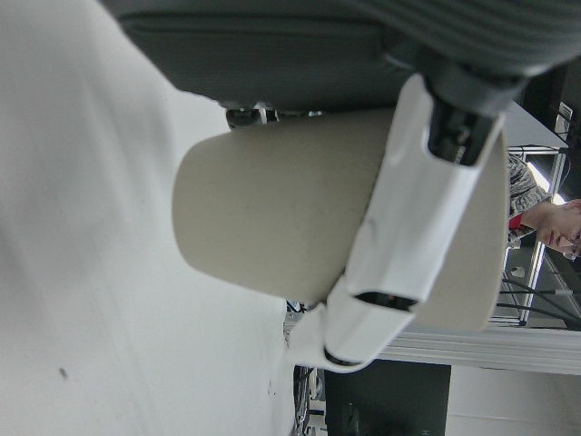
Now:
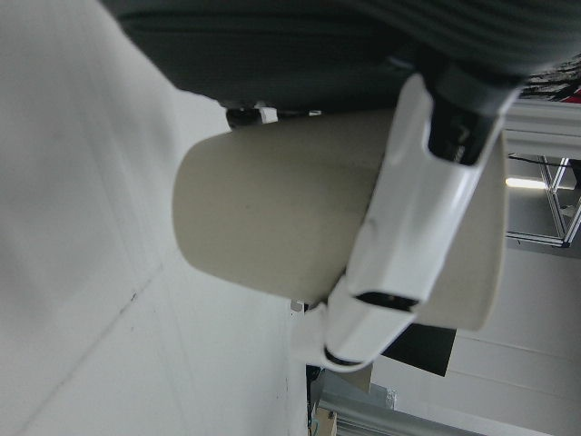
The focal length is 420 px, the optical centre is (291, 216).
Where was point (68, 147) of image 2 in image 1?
out of view
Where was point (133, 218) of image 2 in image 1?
out of view
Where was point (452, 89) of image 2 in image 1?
on the gripper
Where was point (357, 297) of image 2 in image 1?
on the gripper
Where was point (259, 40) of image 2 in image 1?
on the gripper
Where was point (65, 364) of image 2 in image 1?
out of view
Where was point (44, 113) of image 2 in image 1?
out of view
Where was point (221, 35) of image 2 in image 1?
on the gripper
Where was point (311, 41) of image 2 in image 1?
on the gripper
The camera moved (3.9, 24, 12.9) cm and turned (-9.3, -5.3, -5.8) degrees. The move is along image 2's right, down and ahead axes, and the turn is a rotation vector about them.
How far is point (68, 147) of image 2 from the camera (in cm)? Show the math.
Match in image 1: out of view, so can't triangulate
Depth ≈ 23.4 cm
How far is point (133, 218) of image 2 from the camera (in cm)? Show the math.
Match in image 1: out of view, so can't triangulate
Depth ≈ 29.8 cm
